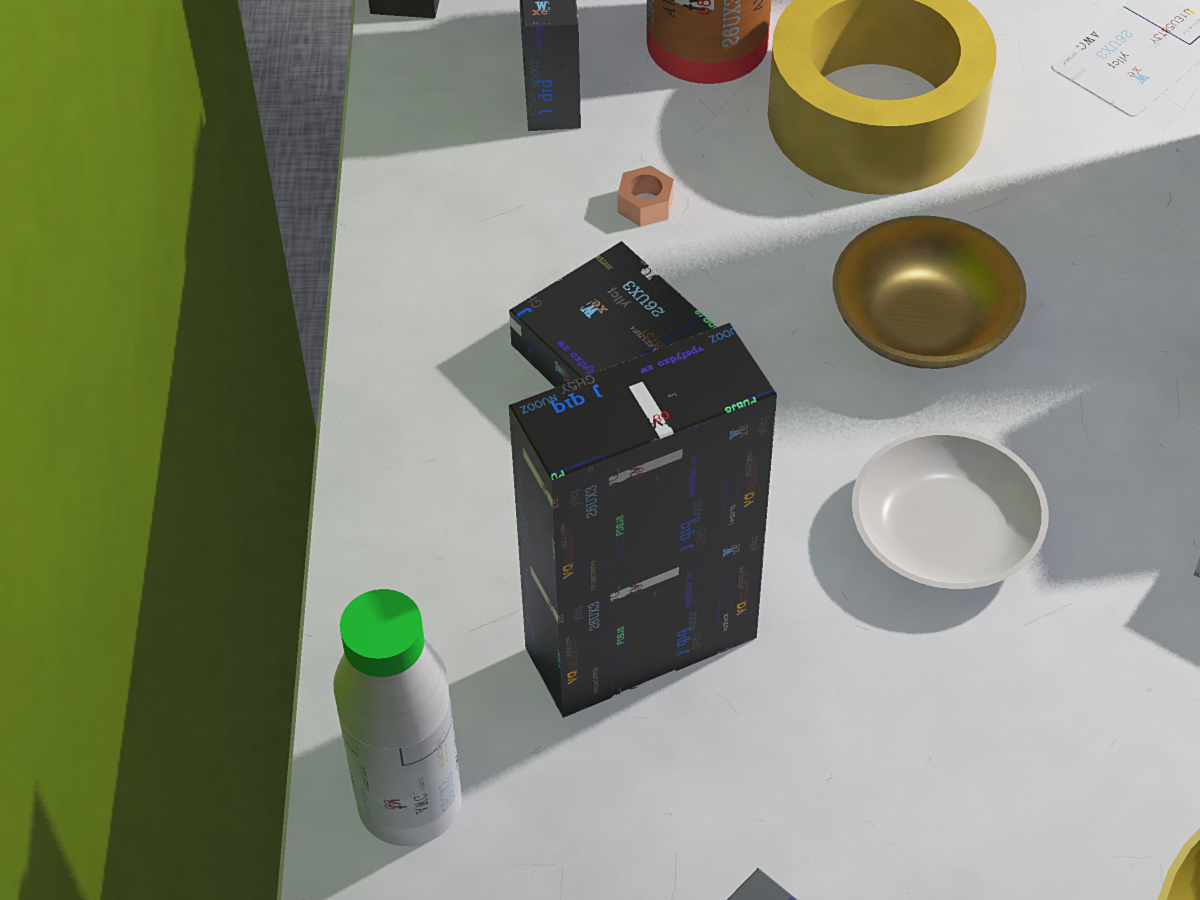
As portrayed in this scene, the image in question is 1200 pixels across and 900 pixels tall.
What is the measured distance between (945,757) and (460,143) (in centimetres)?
41.7

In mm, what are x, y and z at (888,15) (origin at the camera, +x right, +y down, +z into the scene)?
(148, -223, 1166)

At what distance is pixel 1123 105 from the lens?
1172 millimetres

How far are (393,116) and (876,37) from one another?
0.253 metres

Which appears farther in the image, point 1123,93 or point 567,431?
point 1123,93

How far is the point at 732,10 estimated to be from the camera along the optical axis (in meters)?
1.148

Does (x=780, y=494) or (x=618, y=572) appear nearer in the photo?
(x=618, y=572)

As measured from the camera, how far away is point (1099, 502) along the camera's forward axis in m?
1.023

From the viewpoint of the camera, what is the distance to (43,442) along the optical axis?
35.02 inches

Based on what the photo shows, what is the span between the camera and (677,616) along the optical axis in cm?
93.6

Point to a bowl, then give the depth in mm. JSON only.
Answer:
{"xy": [950, 509], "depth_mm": 1016}

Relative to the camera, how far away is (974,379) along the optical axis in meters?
1.066

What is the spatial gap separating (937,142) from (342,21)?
4.932 ft

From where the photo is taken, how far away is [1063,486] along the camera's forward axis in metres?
1.028

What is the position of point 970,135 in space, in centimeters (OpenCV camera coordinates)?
(18.4, -15.6, 113.2)

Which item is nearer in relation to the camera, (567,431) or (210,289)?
(567,431)

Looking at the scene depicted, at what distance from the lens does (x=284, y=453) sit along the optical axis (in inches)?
61.06

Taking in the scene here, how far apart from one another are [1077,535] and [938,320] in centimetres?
13.2
